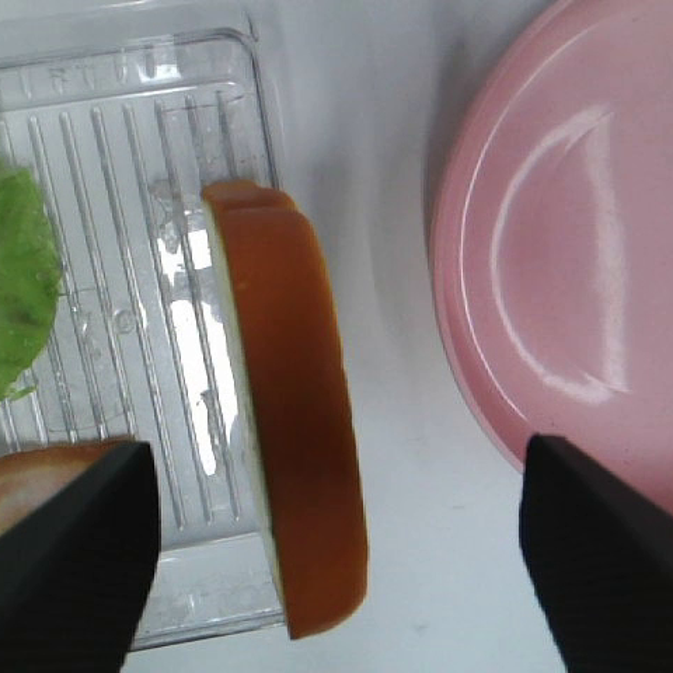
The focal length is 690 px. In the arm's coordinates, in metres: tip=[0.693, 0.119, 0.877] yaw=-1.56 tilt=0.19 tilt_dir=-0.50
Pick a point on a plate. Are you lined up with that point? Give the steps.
Plate: at (610, 234)
Going straight down, the gripper lands at: (332, 465)
Error right in the image: about 0.119 m
Error up in the image: about 0.031 m
Image right, in the arm's axes = (cos(yaw), sin(yaw)) = (cos(-1.56), sin(-1.56)) = (0.011, -1.000)
Image up, in the arm's axes = (-sin(yaw), cos(yaw)) = (1.000, 0.011)
Move = error right * image right + error up * image up = 0.119 * (0.011, -1.000) + 0.031 * (1.000, 0.011) = (0.032, -0.119) m
Goal = tip + move = (0.693, 0.119) + (0.032, -0.119) = (0.725, 0.000) m
Length of the move = sqrt(0.032^2 + (-0.119)^2) = 0.123 m
Lined up (within 0.02 m)? 0.123 >= 0.02, so no
